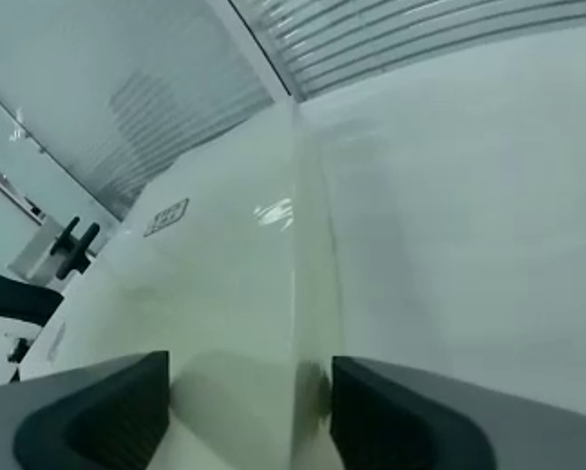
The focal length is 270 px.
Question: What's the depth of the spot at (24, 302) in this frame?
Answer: 723 millimeters

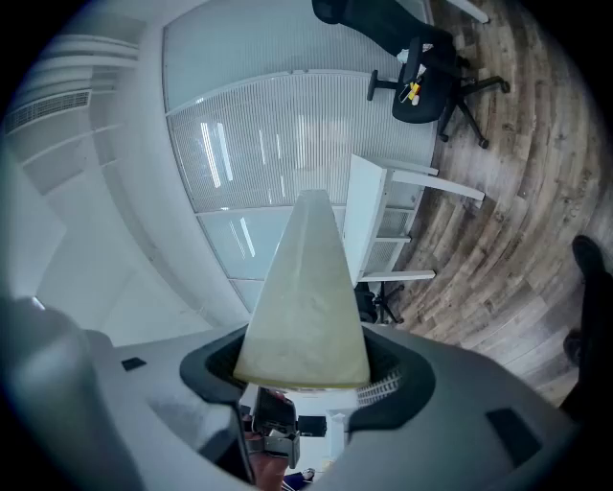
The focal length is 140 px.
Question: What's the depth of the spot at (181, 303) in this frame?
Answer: 2022 millimeters

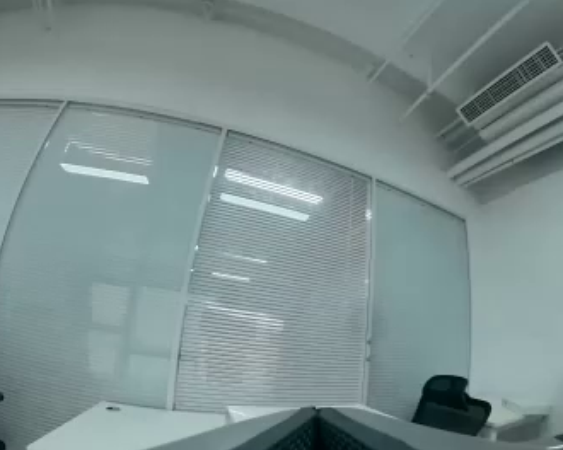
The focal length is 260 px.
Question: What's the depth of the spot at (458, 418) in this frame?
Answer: 837 millimeters

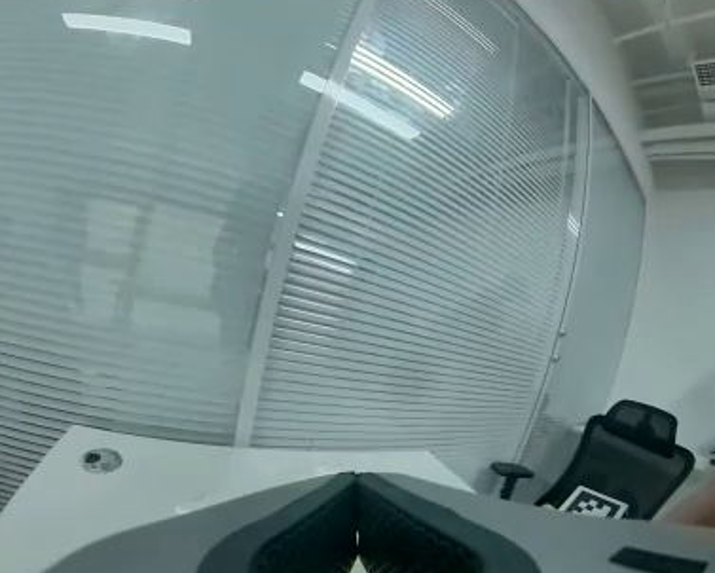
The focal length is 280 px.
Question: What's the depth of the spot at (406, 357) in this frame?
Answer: 659 millimeters

